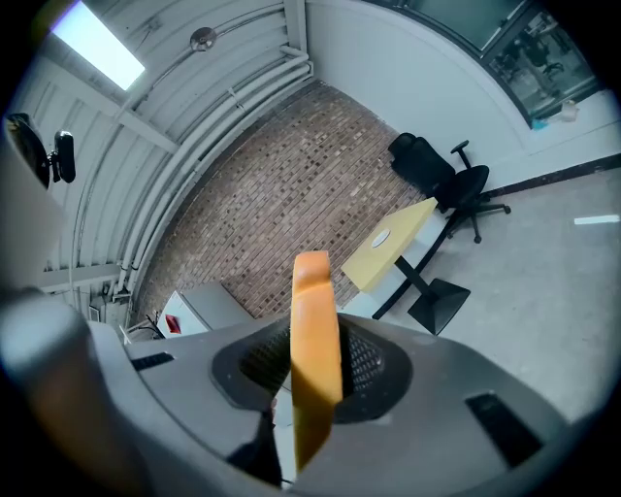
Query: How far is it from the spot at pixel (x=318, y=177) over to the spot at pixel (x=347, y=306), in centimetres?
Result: 139.8 cm
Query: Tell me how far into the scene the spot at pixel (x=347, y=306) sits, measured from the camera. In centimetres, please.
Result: 147.8 cm
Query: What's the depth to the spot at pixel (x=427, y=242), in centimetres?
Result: 141.9 cm
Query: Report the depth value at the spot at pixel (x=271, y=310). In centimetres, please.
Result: 149.7 cm
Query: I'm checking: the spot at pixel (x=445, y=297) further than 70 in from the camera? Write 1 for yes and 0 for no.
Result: 0
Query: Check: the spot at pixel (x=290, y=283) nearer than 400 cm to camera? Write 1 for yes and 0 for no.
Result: 1
